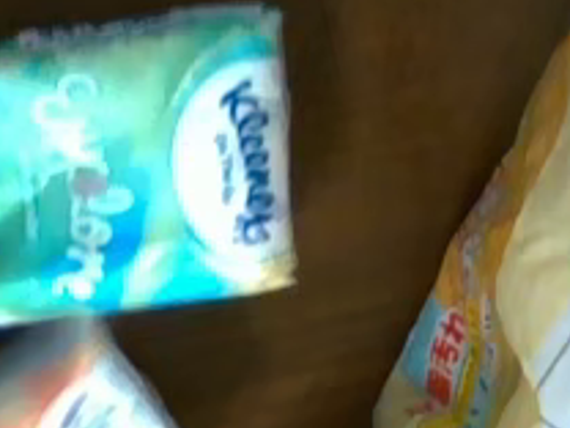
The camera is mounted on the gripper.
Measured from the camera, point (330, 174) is 20.4 cm away.
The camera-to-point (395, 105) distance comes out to 20.6 cm.
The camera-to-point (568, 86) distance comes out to 15.6 cm.
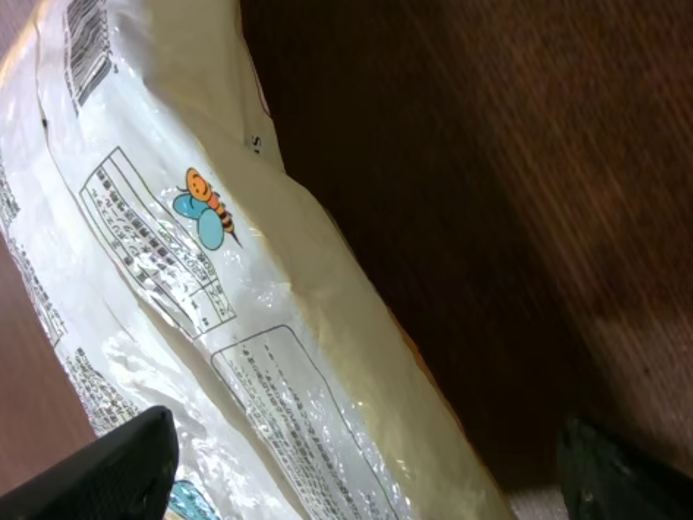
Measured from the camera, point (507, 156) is 11.6 cm away.
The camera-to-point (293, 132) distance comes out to 14.1 cm.
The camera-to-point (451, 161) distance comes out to 12.3 cm.
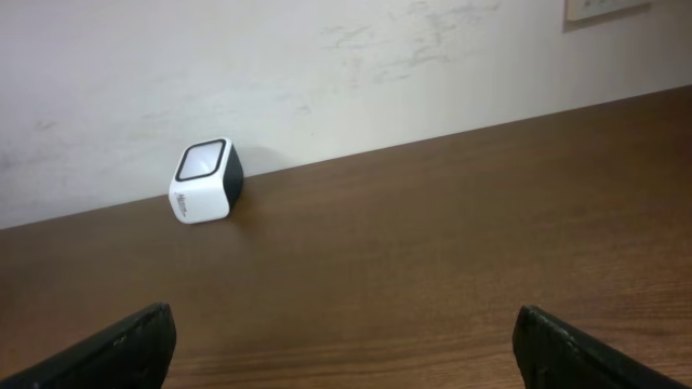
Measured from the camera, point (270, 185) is 59.7 cm away.
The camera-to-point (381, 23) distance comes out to 52.4 cm.
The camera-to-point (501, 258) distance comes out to 33.1 cm.
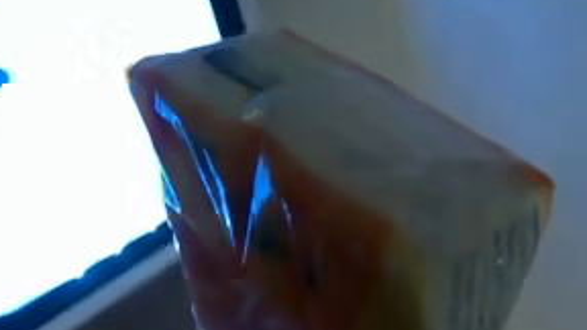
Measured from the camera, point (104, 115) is 15.1 cm away.
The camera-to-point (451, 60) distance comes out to 18.4 cm.
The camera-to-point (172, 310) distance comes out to 28.7 cm.
